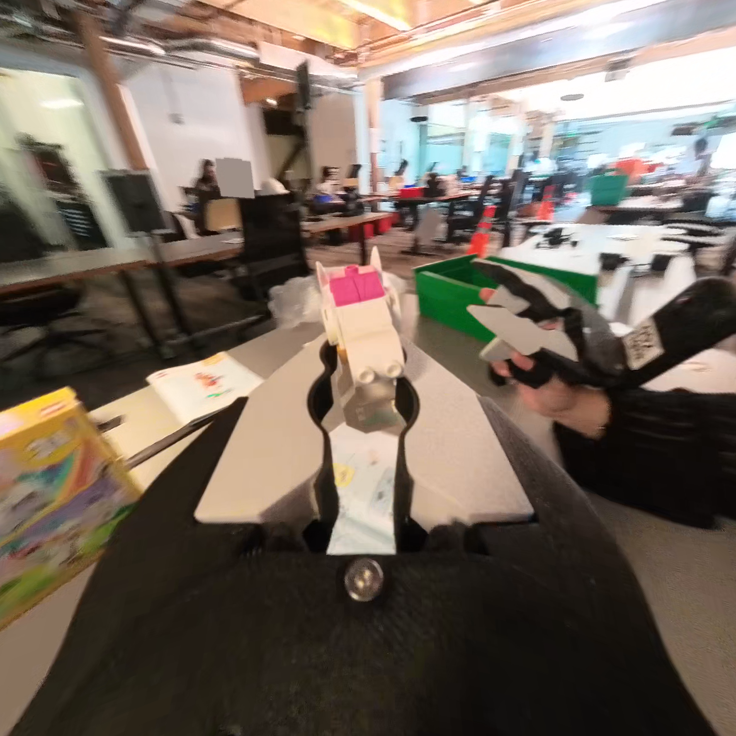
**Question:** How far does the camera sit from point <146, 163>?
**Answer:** 397.6 cm

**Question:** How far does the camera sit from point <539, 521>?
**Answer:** 6.3 cm

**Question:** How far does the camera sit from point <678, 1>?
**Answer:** 368.0 cm

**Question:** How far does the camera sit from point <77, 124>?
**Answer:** 444.4 cm

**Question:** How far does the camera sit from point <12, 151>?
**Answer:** 401.6 cm

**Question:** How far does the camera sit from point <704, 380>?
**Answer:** 45.2 cm

